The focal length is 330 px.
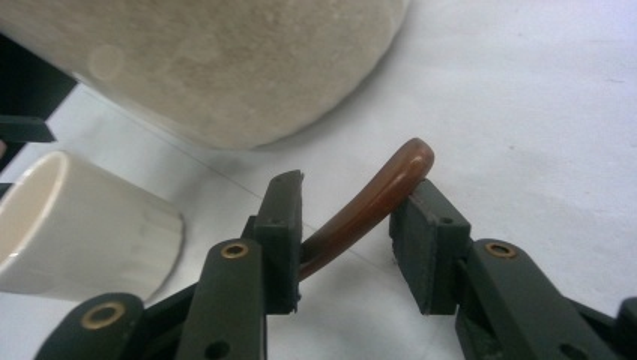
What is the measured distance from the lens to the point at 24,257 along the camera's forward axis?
0.124 metres

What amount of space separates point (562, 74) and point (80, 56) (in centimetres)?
17.2

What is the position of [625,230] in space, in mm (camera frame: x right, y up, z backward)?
(85, -14, -90)

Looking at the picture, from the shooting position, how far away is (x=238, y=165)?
191 millimetres

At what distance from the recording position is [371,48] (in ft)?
0.457

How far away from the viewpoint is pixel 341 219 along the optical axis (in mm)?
88

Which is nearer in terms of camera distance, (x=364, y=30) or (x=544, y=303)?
(x=544, y=303)

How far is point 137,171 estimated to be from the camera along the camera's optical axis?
0.256 m

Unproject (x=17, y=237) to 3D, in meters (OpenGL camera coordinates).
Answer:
(-0.148, -0.029, -0.159)

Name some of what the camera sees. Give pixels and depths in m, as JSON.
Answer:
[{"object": "curved handle", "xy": [376, 198], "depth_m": 0.085}, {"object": "cup", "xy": [81, 225], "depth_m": 0.135}]

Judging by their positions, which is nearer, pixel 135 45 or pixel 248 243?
pixel 248 243

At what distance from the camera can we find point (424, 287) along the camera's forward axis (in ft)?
0.249

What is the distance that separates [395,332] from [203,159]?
0.159 meters

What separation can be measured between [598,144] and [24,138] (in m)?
0.399

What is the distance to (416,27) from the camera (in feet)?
0.545

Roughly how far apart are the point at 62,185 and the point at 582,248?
18.5 cm

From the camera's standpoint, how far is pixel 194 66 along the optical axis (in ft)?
0.373

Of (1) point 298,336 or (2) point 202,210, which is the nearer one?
(1) point 298,336
